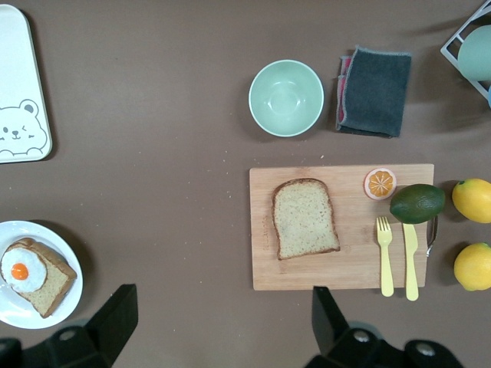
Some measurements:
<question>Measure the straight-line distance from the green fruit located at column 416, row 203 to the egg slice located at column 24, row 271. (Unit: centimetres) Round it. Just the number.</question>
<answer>72</answer>
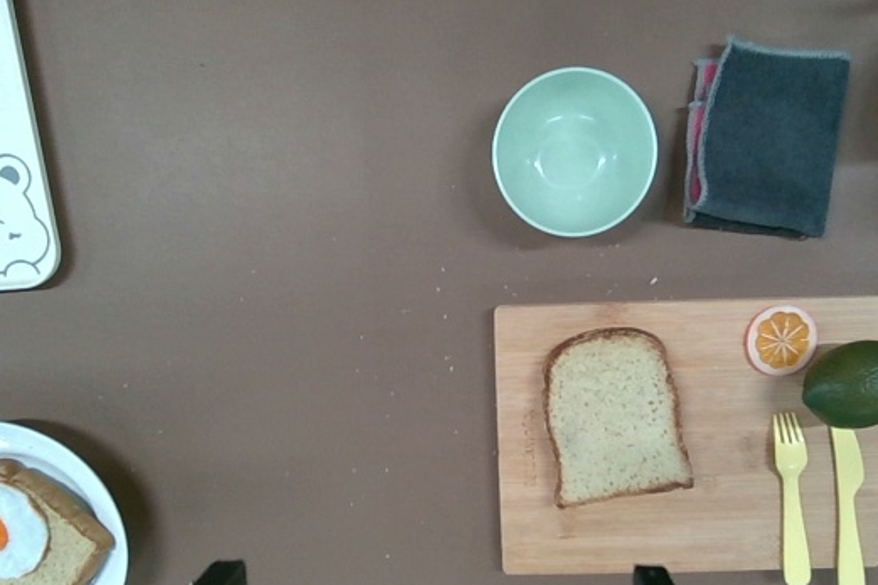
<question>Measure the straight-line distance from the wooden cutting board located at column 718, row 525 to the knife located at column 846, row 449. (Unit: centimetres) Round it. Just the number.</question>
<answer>12</answer>
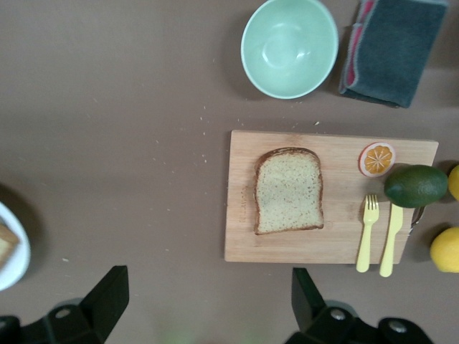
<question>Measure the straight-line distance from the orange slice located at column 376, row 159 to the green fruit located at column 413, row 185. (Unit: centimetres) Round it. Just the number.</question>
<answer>6</answer>
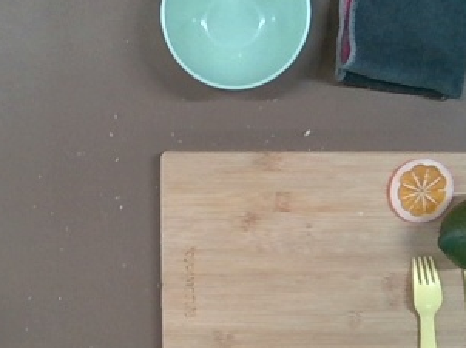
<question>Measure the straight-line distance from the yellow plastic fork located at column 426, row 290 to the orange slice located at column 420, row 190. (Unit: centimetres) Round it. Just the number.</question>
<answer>9</answer>
